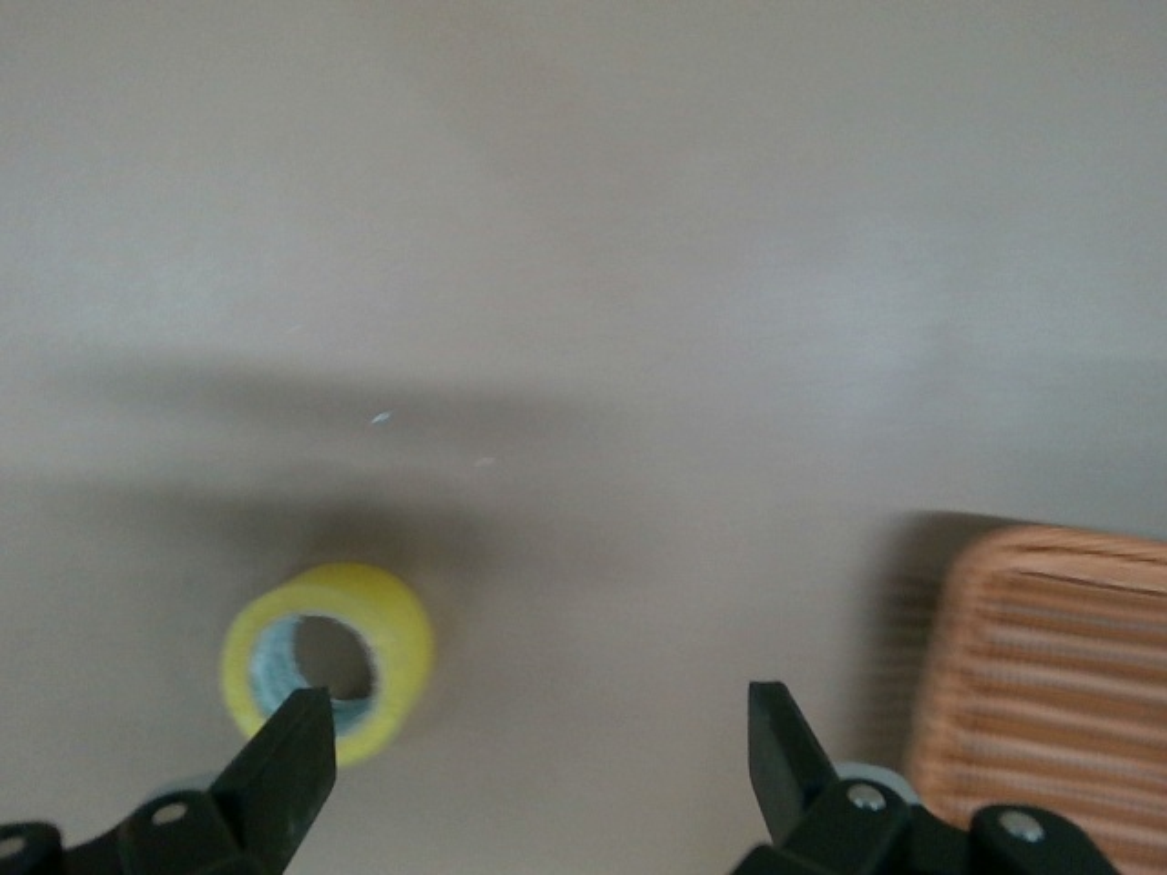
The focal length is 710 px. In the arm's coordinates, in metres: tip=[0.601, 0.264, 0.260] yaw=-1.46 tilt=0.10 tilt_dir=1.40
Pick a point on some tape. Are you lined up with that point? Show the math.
Tape: at (329, 658)
Going straight down, the gripper lands at: (609, 503)
Gap right in the image ~ -0.174 m
Gap up in the image ~ -0.097 m
Image right, in the arm's axes = (cos(yaw), sin(yaw)) = (cos(-1.46), sin(-1.46)) = (0.111, -0.994)
Image up, in the arm's axes = (-sin(yaw), cos(yaw)) = (0.994, 0.111)
Move = gap right * image right + gap up * image up = -0.174 * (0.111, -0.994) + (-0.097) * (0.994, 0.111) = (-0.116, 0.162) m
Target = tip + move = (0.601, 0.264) + (-0.116, 0.162) = (0.485, 0.426) m
Distance to move = sqrt((-0.116)**2 + 0.162**2) = 0.199 m
Lined up (within 0.02 m)? 0.199 >= 0.02, so no
